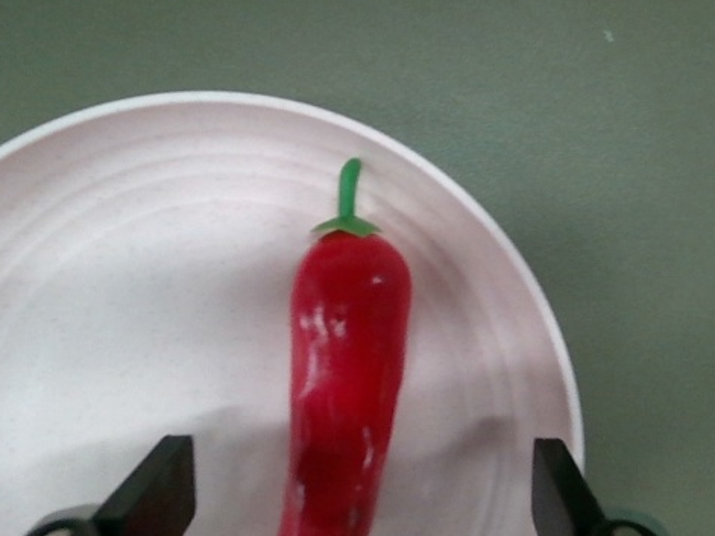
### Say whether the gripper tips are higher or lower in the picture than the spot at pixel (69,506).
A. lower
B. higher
B. higher

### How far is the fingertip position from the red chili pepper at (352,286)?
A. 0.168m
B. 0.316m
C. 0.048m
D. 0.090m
C. 0.048m

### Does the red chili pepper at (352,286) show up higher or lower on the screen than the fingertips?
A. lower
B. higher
B. higher

